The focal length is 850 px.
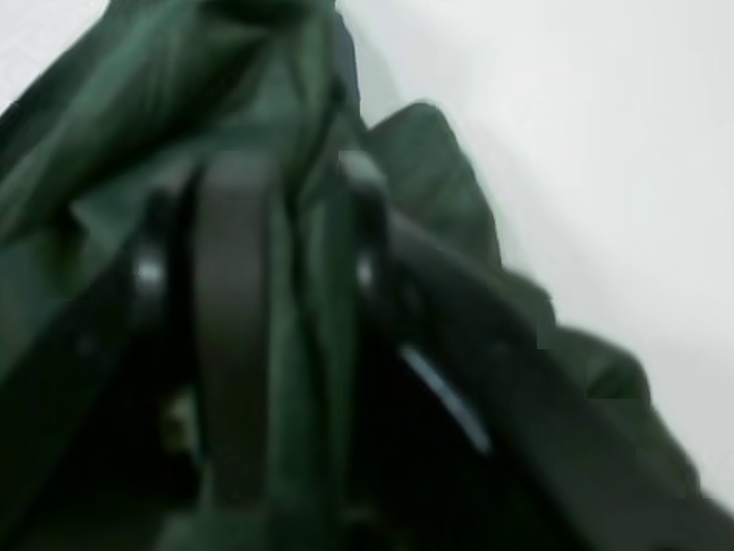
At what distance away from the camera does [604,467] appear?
6.8 centimetres

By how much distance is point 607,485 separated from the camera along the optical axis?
66 mm

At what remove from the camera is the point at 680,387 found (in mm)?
212

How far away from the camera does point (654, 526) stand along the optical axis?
0.203ft
